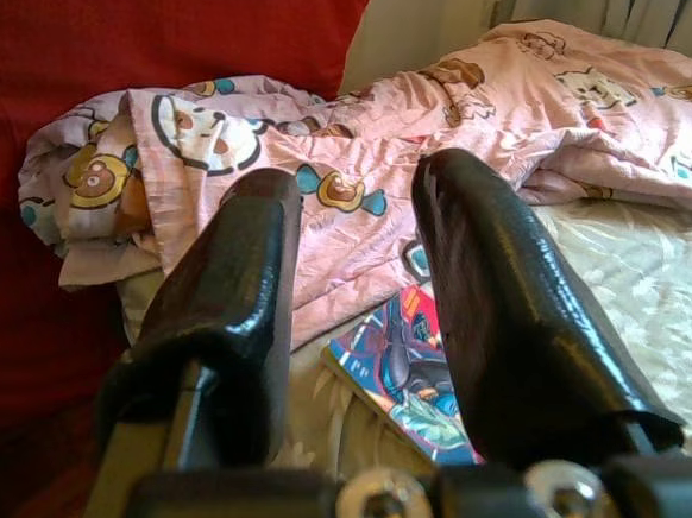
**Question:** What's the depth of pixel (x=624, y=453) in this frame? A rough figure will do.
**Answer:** 7 centimetres

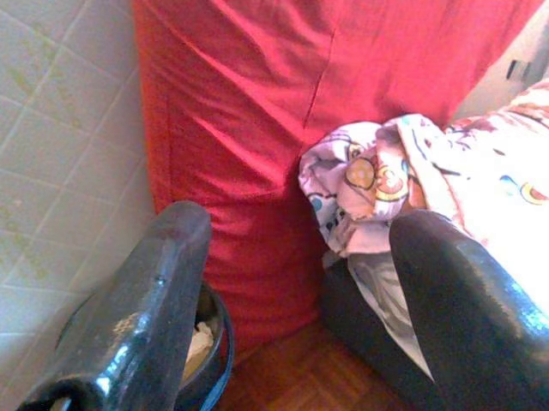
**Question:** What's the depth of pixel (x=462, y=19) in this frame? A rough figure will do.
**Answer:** 70 centimetres

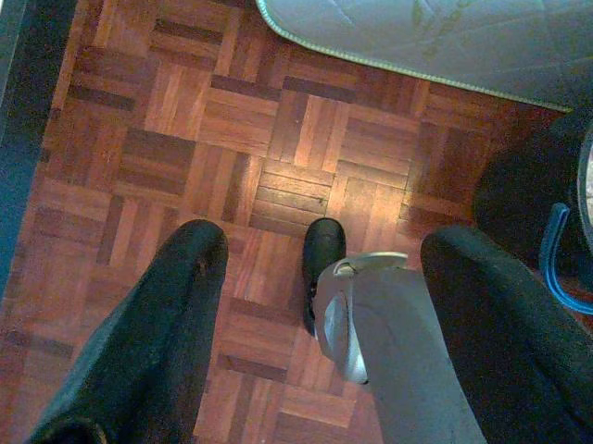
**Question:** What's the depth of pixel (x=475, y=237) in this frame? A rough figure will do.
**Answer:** 9 centimetres

